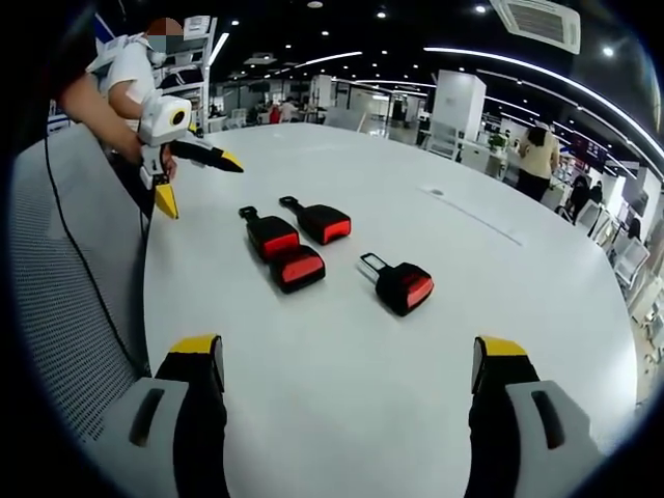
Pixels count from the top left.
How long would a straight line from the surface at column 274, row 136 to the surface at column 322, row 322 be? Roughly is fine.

110 cm

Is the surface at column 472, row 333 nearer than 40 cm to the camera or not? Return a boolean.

true

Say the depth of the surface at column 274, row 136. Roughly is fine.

102 cm

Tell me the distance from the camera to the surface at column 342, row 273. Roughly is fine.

27 cm

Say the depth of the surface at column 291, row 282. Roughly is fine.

22 cm

